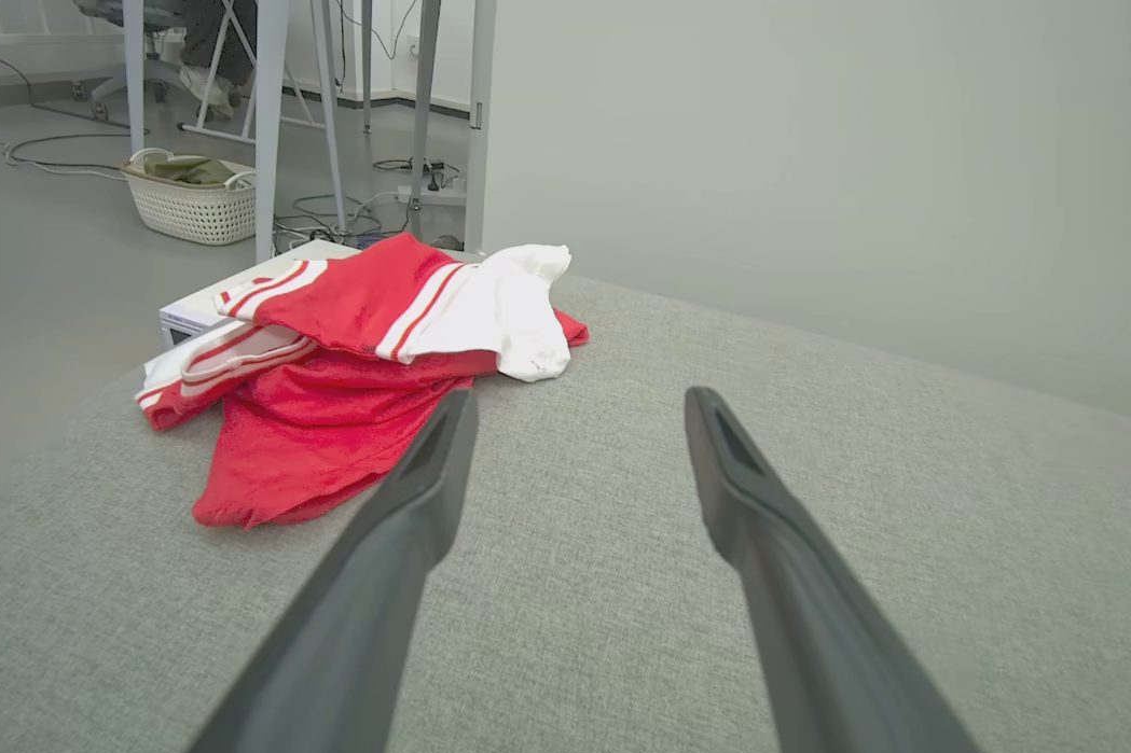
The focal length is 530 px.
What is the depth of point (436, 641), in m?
0.204
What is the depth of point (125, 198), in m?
1.447
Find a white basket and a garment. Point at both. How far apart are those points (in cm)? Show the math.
White basket: pixel (204, 213), depth ~ 119.1 cm
Garment: pixel (368, 332), depth ~ 27.6 cm
Difference across the image ~ 79.1 cm
Depth difference = 119.1 - 27.6 = 91.5 cm
Distance = sqrt(difference across the image**2 + depth difference**2) = sqrt(79.1**2 + 91.5**2) = 121.0 cm
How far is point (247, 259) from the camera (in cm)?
121.6
